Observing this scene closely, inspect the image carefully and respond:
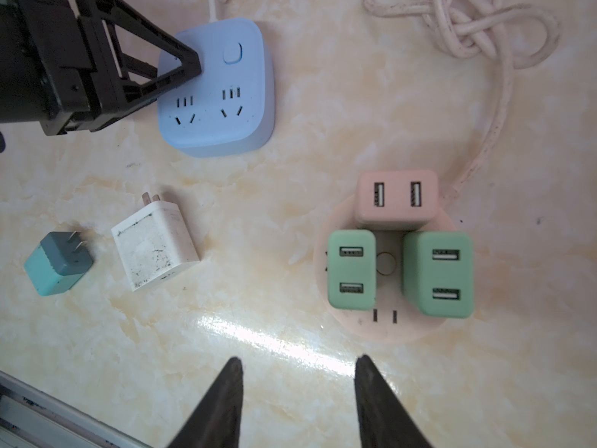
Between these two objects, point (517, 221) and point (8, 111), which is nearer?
point (8, 111)

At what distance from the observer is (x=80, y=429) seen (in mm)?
253

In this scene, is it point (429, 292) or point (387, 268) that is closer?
point (429, 292)

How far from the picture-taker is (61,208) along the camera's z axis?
272 millimetres

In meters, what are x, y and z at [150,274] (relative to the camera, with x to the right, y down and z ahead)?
(-0.123, 0.039, 0.210)

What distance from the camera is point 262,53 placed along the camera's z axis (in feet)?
0.655

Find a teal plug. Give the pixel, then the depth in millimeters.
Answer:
[57, 263], 236 millimeters

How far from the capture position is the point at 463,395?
0.615 ft

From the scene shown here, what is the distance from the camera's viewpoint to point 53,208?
0.900ft

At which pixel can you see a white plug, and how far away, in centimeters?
[155, 245], 21.1 centimeters

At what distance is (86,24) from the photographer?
13.4 cm

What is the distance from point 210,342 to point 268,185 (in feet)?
0.464

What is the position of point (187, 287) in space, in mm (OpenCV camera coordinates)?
(-104, 55, 237)

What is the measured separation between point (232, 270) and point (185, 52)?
0.163 metres

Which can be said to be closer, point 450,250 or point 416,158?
point 450,250

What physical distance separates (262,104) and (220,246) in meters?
0.119

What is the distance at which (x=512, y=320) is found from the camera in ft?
0.605

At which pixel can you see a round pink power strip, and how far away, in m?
(383, 328), 0.174 m

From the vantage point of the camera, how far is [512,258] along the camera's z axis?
7.36 inches

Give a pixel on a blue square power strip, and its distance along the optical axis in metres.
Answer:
(218,87), 0.206 metres

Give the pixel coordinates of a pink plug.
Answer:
[395, 199]

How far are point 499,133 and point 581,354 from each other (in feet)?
0.497
